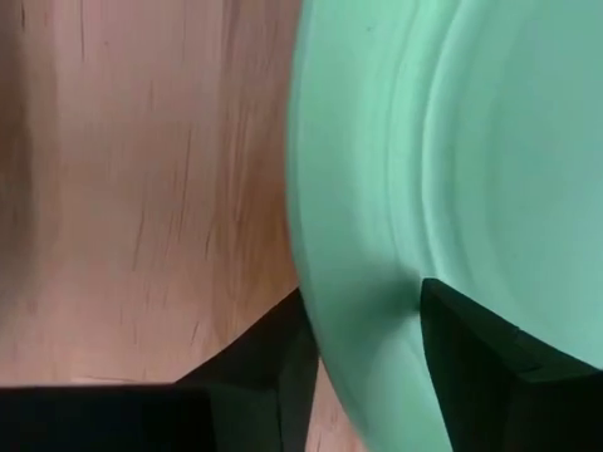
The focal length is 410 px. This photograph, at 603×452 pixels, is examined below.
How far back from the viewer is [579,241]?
0.362ft

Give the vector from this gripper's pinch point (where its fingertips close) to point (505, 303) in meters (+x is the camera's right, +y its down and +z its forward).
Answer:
(0.040, 0.003, 0.004)

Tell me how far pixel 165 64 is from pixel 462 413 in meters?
0.112

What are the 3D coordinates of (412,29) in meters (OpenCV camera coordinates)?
(0.027, -0.047, 0.096)

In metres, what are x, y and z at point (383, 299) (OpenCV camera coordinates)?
(0.021, 0.019, 0.104)

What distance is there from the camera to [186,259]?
12.6 cm

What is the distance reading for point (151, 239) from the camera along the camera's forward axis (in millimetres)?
125

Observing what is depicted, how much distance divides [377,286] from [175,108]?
2.93 inches

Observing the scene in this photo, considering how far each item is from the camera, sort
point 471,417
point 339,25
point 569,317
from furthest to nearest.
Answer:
point 569,317 > point 339,25 > point 471,417

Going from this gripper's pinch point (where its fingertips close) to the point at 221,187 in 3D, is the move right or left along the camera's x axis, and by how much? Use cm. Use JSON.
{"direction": "left", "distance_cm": 4.2}

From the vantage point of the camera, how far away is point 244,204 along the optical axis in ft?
0.400

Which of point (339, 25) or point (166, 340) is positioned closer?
point (339, 25)

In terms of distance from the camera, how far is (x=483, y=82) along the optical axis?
10.2 centimetres

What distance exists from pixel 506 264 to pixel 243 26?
9.8 cm

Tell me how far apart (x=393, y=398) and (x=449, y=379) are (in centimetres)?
3.1

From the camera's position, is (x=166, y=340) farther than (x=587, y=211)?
Yes

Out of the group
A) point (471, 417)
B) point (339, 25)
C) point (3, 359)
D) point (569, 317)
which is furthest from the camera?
point (3, 359)

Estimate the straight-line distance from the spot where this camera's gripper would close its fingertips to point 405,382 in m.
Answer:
0.026

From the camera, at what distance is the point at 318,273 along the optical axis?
98 millimetres

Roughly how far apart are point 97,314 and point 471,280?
11.3 cm

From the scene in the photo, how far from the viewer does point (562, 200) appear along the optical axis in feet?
0.356

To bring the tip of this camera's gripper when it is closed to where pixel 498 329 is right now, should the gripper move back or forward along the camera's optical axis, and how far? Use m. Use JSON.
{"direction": "back", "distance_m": 0.037}

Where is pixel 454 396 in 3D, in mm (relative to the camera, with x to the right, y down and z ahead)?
(30, 34, 78)

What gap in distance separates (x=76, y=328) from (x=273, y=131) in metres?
0.087

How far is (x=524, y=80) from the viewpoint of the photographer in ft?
0.336

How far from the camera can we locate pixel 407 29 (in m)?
0.095
